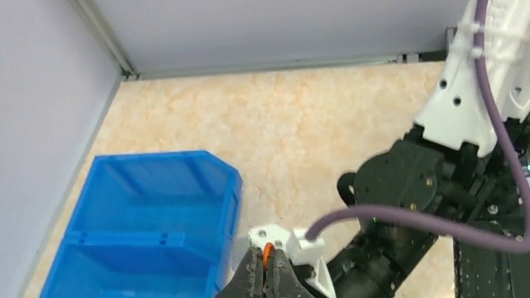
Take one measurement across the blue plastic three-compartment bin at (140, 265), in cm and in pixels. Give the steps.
True span ≈ 25.2 cm
Opposite edges: (63, 239), (232, 239)
Span in pixels = 232 - 63 = 169 px
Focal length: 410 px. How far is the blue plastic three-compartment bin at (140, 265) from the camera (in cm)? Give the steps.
Distance = focal length · true span / span in pixels = 410 · 25.2 / 169 = 61.1 cm
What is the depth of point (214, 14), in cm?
84.0
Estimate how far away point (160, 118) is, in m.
0.865
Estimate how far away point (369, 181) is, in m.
0.294
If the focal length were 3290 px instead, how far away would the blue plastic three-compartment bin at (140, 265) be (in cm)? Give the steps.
Distance = focal length · true span / span in pixels = 3290 · 25.2 / 169 = 490.6 cm
